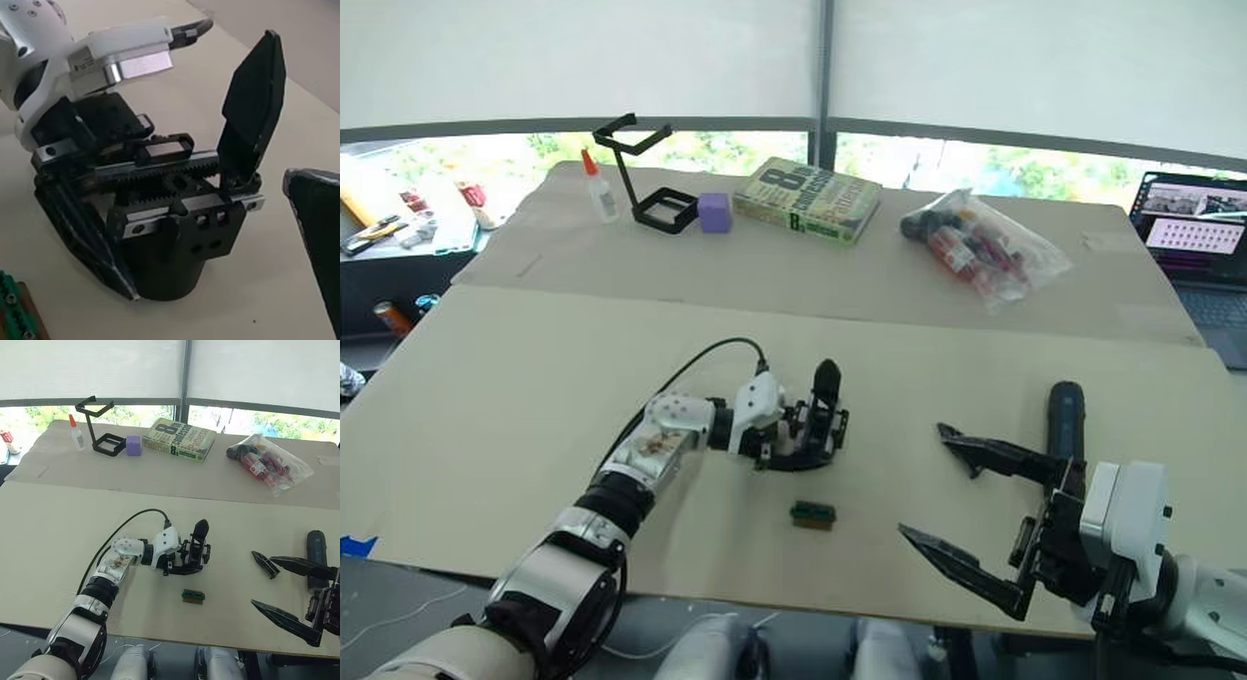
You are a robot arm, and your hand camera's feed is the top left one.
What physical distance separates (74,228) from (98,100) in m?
0.066

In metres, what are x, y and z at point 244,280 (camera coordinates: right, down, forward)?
(0.037, 0.058, 0.309)

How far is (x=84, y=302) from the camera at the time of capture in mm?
276

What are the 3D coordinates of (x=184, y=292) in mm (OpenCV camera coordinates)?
(6, 60, 288)

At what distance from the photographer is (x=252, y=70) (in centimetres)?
24.8

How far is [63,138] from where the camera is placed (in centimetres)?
27.7

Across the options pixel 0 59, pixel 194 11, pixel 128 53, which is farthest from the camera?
pixel 194 11

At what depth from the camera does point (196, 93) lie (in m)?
0.439

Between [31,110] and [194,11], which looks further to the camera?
[194,11]

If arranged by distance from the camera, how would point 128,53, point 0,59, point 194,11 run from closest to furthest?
1. point 128,53
2. point 0,59
3. point 194,11

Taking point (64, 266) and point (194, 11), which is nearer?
point (64, 266)

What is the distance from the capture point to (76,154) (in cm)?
26.9

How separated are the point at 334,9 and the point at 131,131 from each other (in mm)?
427

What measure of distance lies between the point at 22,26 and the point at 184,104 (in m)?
0.149

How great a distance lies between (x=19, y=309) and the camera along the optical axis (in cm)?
25.2

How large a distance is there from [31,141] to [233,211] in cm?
11.1

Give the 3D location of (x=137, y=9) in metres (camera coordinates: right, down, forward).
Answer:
(-0.031, -0.154, 0.536)

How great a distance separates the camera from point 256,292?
1.000ft

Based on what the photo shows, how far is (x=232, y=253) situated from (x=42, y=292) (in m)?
0.108

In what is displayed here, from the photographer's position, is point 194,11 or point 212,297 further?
point 194,11

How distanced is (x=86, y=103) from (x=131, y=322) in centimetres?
10.8

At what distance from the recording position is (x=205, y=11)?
55.9 cm

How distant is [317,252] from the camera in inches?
3.98
